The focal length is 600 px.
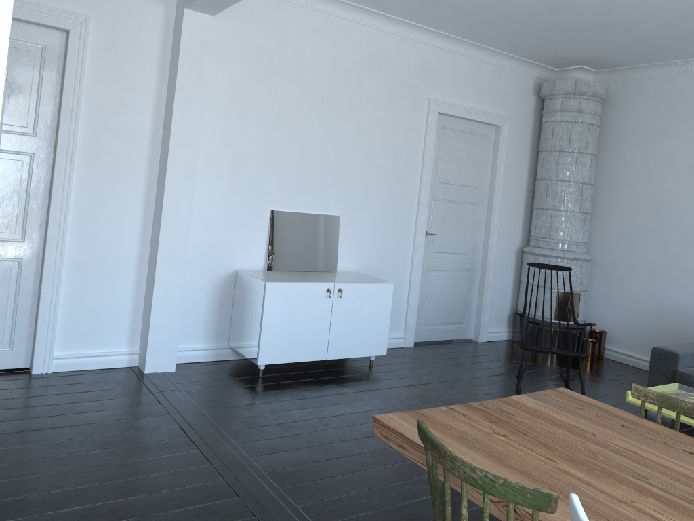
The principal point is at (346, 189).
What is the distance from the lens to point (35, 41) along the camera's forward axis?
13.2ft

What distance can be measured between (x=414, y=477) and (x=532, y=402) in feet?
3.68

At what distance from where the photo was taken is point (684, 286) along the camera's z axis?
5.77 meters

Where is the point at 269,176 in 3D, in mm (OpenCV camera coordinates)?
(-648, -110, 4984)

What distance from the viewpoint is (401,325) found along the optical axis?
5.87m

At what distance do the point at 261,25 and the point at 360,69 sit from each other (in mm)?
1025

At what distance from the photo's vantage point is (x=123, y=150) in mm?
4322

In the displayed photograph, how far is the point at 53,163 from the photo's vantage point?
13.4 ft

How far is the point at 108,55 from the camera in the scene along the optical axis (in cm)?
423

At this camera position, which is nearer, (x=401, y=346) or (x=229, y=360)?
(x=229, y=360)

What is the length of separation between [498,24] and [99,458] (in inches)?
178

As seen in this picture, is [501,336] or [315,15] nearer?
[315,15]

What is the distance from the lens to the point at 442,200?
20.2 ft

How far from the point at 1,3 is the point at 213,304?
10.6 ft

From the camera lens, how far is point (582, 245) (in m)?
6.35

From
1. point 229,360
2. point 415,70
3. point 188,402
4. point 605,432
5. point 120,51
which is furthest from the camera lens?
point 415,70

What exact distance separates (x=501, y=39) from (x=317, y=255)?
276 cm

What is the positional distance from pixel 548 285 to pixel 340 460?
376cm

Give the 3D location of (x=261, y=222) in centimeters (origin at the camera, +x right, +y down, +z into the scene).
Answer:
(-71, 27, 497)

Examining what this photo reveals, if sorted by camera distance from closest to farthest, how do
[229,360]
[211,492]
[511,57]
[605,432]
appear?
[605,432], [211,492], [229,360], [511,57]

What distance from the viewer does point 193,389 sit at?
4088 mm

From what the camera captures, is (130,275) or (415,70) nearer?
(130,275)

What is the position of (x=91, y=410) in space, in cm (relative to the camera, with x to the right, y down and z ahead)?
(-152, 132, 355)
